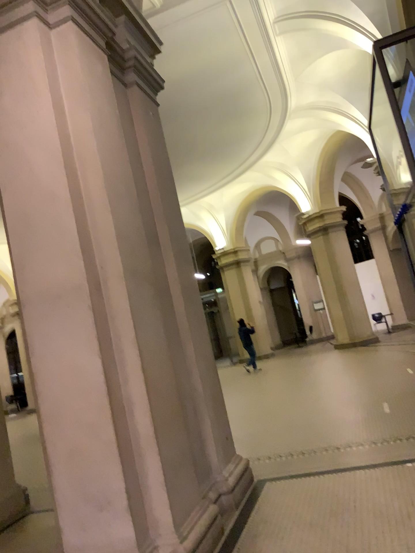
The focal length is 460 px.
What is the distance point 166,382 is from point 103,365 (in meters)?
0.56

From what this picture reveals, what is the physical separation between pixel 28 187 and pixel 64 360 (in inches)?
48.5

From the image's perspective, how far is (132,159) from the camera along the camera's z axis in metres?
3.85

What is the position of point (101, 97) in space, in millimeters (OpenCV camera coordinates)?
(-806, -1333, 3547)

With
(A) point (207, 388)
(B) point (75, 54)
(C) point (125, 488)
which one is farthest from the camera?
(A) point (207, 388)

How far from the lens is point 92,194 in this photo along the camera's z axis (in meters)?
3.25

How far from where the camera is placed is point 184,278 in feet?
14.1

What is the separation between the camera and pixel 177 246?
4.38m

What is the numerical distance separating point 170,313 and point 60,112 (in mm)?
1778

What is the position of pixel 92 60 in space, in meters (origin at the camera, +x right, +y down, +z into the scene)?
(-0.87, -1.62, 3.55)

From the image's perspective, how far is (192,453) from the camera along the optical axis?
11.7ft

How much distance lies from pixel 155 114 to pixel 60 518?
3701 millimetres

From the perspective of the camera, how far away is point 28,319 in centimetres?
316

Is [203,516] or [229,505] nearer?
[203,516]

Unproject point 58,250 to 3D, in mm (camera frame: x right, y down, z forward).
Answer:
(-1003, -135, 3125)

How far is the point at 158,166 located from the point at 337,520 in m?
3.31

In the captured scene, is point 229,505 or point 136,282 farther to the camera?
point 229,505

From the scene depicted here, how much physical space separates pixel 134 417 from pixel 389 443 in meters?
2.98

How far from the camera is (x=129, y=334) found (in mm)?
3100

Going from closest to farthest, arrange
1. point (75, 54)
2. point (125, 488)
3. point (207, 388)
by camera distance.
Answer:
point (125, 488), point (75, 54), point (207, 388)

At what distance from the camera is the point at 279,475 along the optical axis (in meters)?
4.39

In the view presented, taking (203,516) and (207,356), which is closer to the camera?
(203,516)

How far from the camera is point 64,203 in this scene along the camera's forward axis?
3139 mm
